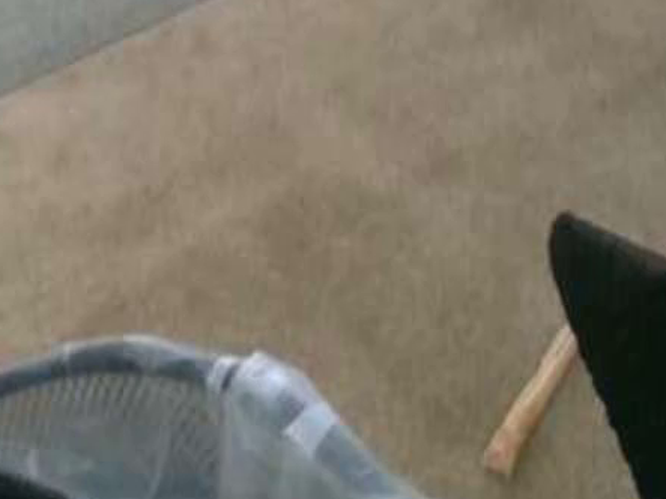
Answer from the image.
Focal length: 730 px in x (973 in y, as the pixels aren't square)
Prompt: Between the point at x=320, y=20 and the point at x=663, y=202, which is at greater depth?
Response: The point at x=320, y=20 sits farther back.

Prompt: Say how far the point at x=499, y=316 is from the point at x=214, y=202.
Response: Best guess: 0.325 meters.

Prompt: Which is nearer to the camera, would you say: the point at x=424, y=292 or the point at x=108, y=9?
Response: The point at x=424, y=292.

Prompt: Can you tell me which is farther away, the point at x=214, y=202 or the point at x=499, y=316?
Response: Farther: the point at x=214, y=202

